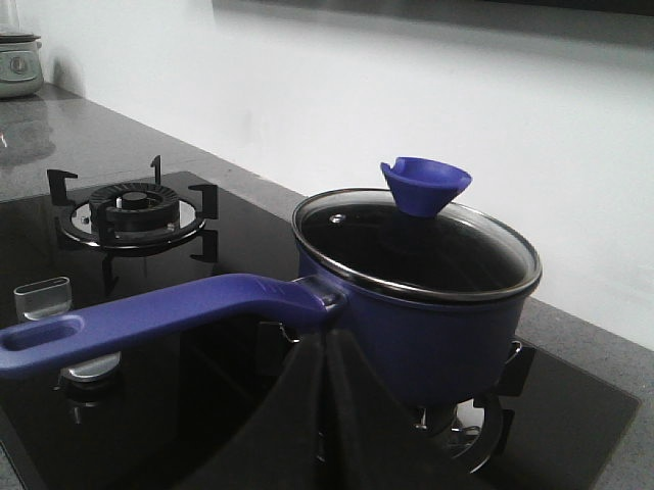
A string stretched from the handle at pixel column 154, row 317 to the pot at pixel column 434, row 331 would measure 15.7 cm.
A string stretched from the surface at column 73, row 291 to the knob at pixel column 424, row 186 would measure 38.3 cm.
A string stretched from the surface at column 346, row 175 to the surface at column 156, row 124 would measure 54.3 cm.
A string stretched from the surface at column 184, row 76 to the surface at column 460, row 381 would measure 84.0 cm.
